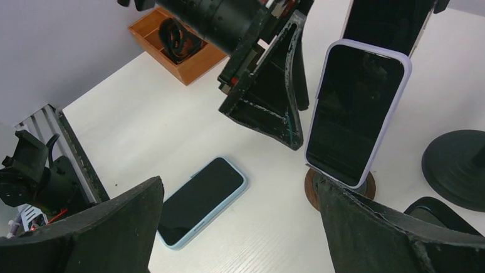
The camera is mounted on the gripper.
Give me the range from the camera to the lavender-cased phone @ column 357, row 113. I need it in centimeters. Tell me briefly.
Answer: The camera is 26.1 centimetres from the lavender-cased phone @ column 357, row 113.
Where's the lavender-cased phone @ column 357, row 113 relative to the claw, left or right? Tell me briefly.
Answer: I'd say right.
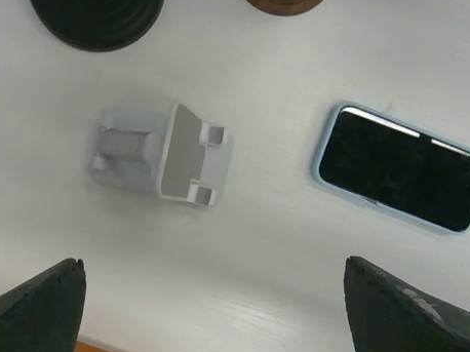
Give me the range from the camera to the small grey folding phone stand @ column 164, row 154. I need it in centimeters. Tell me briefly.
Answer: The camera is 27.8 centimetres from the small grey folding phone stand @ column 164, row 154.
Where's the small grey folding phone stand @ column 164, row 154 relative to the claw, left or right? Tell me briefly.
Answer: I'd say left.
